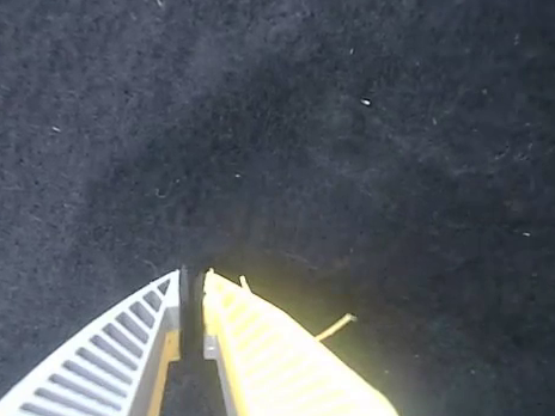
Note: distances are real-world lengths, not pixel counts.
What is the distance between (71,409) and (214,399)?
0.05 meters

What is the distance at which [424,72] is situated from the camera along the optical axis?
0.395 feet

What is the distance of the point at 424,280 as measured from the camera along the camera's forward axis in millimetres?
125

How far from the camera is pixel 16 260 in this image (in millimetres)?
121

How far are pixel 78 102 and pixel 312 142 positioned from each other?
5.3cm

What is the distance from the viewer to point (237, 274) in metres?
0.12

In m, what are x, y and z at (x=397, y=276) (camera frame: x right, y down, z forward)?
(0.027, 0.015, 0.125)

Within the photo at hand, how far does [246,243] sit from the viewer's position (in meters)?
0.12

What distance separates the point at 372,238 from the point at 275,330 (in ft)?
0.11

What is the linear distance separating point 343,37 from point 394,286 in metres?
0.06

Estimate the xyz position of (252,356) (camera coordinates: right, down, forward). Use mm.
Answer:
(-4, 27, 97)

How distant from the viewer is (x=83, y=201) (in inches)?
4.72

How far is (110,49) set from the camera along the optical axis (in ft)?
0.38

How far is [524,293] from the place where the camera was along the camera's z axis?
0.412 ft

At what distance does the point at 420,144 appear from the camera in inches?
4.80

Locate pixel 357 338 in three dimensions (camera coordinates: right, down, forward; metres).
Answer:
(0.018, 0.030, 0.125)

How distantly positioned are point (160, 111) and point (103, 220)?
0.03 m

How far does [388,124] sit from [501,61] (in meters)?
0.03
